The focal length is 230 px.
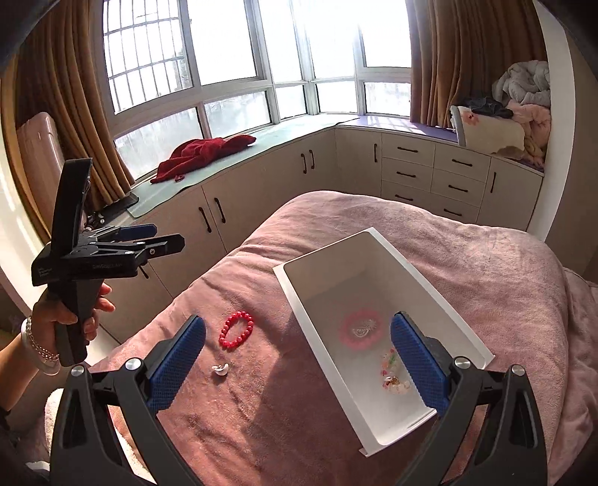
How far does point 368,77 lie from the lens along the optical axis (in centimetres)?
153.2

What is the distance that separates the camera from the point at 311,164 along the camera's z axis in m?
1.398

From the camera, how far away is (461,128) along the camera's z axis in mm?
900

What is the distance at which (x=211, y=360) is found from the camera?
0.352 metres

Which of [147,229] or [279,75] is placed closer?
[147,229]

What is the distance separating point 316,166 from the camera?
1.442m

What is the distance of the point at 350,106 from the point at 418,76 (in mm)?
805

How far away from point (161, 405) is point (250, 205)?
1122 mm

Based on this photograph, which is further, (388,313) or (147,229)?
(388,313)

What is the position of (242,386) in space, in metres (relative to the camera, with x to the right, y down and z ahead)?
(-0.090, 0.219, 0.311)

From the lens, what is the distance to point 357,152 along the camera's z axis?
1464 mm

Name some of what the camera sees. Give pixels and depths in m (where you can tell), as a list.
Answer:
- white bin [299,295]
- pink blanket [467,262]: 0.384 m
- pink bracelet [360,330]
- red cloth [203,151]: 1.029 m
- small white ornament [220,370]: 0.328 m
- red bead bracelet [236,330]

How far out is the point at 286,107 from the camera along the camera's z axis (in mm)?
1891

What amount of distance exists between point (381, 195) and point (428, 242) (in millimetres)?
1196

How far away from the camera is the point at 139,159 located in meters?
1.129

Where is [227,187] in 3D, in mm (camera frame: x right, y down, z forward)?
(-326, -280, 989)

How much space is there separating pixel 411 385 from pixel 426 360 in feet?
0.879

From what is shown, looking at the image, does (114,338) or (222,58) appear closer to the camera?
(114,338)
